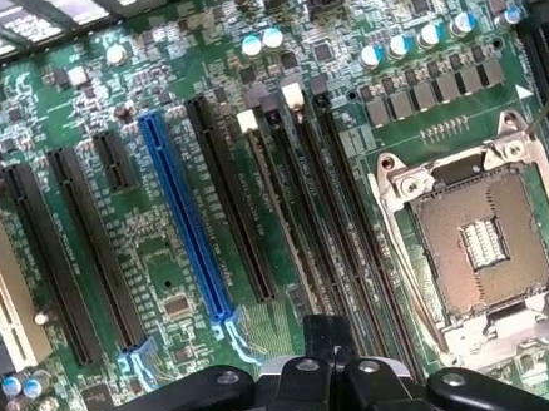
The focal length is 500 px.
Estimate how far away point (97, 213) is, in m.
0.211
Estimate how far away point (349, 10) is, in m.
0.210
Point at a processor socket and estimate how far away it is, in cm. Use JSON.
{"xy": [490, 247], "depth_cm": 21.5}
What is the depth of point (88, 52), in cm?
20.9
